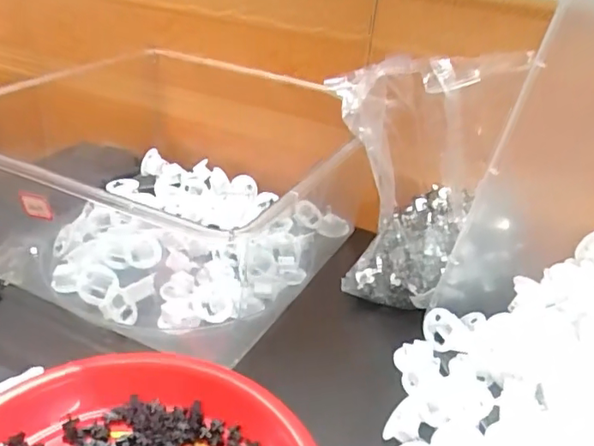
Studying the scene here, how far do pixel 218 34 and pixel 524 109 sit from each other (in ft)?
1.045

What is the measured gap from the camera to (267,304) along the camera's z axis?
0.487m

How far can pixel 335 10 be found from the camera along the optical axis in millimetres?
513

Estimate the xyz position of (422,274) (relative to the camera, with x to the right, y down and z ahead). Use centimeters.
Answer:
(10.3, 4.3, 46.8)

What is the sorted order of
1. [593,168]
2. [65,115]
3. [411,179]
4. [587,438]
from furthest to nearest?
[65,115], [411,179], [593,168], [587,438]

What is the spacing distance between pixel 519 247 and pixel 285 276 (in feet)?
0.658

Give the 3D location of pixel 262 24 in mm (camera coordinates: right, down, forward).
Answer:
(-33, -192, 550)

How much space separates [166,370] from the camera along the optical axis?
38.3 centimetres

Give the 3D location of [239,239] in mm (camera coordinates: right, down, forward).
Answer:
(-53, 15, 524)

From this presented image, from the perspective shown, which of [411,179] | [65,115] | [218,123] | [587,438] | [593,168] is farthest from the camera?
[65,115]

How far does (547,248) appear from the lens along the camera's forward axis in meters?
0.473

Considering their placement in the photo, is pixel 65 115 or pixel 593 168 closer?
pixel 593 168

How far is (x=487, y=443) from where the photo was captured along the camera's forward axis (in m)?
0.355

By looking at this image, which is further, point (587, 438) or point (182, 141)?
point (182, 141)

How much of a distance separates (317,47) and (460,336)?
298 mm

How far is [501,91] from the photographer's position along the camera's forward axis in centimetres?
45.5

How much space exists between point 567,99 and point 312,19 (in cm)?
23.3

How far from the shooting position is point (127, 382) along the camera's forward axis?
377mm

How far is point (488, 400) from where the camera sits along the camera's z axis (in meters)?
0.383

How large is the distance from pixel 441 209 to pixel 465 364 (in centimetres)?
14.1

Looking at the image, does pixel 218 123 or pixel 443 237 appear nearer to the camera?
pixel 443 237

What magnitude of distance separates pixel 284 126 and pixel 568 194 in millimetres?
292

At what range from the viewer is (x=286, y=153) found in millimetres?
647
